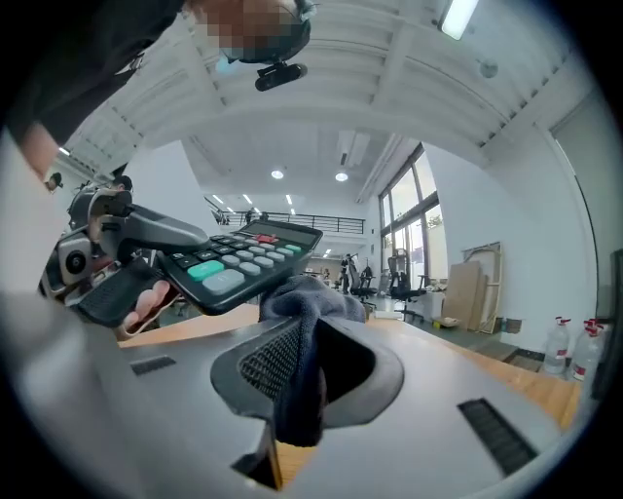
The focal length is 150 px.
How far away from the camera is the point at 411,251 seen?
380.8cm

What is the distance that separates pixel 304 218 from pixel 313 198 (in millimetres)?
1133

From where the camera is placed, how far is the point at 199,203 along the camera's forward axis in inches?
147.53

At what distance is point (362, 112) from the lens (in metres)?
1.222

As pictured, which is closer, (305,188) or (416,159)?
(416,159)

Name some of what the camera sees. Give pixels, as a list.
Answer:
- calculator [243, 258]
- cloth [302, 361]

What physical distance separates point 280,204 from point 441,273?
6.749 metres

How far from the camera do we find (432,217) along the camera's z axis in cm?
304.7

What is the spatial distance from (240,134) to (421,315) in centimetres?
726.0

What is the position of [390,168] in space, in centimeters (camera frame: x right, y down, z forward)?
(285.2, -280.1, 457.3)

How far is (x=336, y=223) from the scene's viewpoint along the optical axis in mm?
6845

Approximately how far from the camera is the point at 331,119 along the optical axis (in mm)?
1358

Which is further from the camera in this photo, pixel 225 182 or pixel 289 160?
pixel 225 182

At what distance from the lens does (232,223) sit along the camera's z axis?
6832 mm

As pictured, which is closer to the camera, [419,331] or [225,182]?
[419,331]

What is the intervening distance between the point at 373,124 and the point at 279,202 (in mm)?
6105

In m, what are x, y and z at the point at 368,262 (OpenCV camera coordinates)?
(2.332, 0.694, 5.800)

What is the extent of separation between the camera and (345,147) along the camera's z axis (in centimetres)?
458.4
